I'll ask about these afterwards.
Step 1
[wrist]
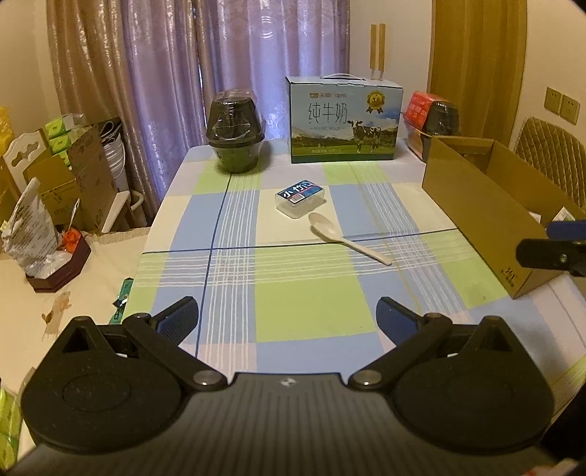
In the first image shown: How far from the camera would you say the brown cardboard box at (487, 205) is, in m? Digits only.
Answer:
0.37
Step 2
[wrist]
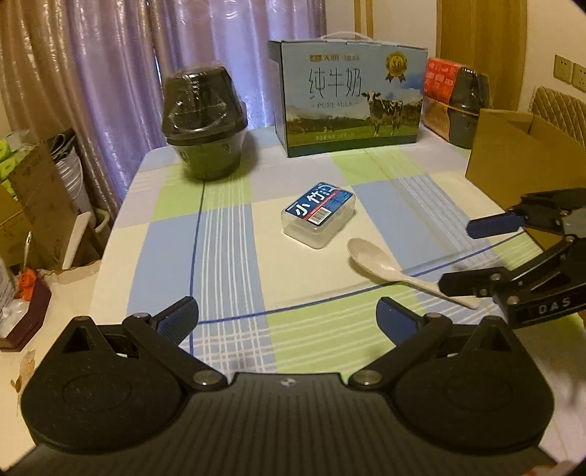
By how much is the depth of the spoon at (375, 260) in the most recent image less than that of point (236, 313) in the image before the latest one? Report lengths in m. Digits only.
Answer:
0.07
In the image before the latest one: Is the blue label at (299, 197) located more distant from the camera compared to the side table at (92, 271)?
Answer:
no
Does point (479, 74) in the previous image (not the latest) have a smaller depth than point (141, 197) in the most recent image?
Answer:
no
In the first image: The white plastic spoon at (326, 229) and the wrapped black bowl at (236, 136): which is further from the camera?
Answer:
wrapped black bowl
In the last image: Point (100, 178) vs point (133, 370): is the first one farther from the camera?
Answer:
yes
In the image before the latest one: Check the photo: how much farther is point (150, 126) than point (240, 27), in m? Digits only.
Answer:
0.24
